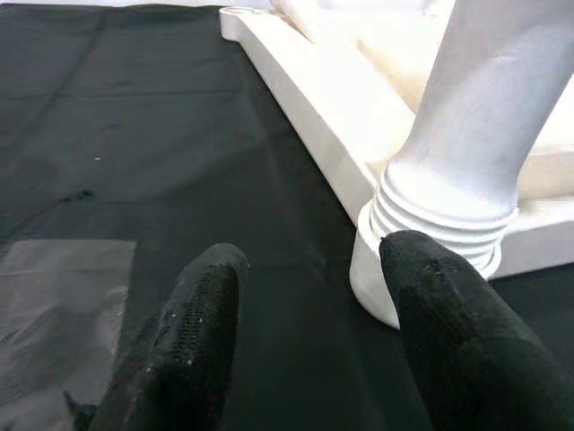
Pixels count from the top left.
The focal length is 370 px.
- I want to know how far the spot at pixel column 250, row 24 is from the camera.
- 427 millimetres
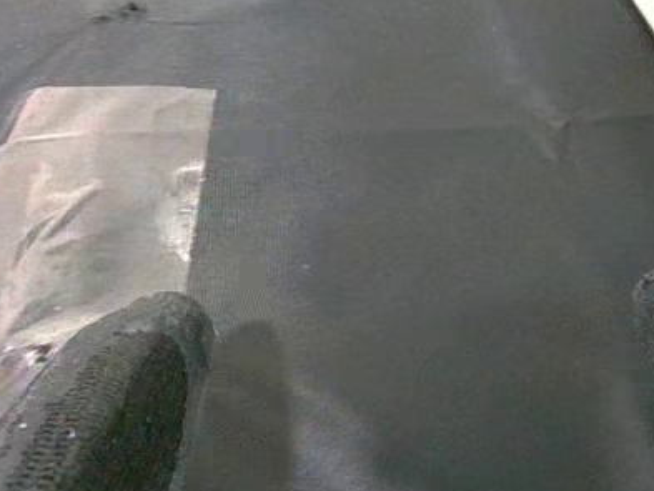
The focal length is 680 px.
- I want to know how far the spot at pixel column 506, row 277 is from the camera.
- 150 millimetres
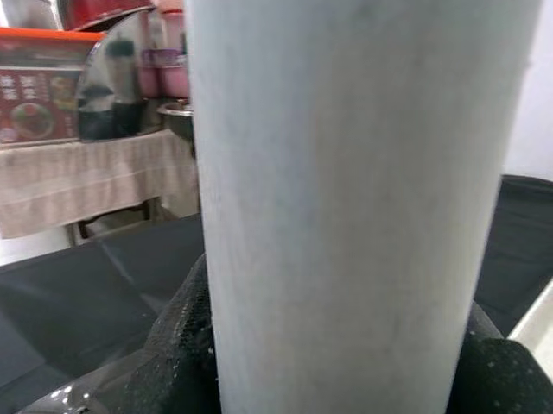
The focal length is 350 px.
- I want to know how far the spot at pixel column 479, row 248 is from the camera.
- 55 millimetres
